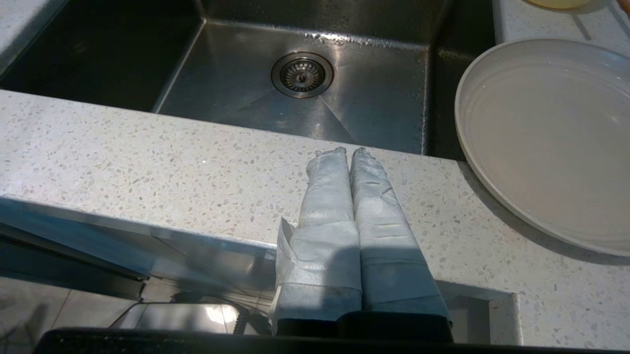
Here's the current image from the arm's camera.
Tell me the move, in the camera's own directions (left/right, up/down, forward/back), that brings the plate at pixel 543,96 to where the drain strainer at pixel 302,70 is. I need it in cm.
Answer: 21.7 cm to the left, then 12.9 cm up, then 31.8 cm forward.
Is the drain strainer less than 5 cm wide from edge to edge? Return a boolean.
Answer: False
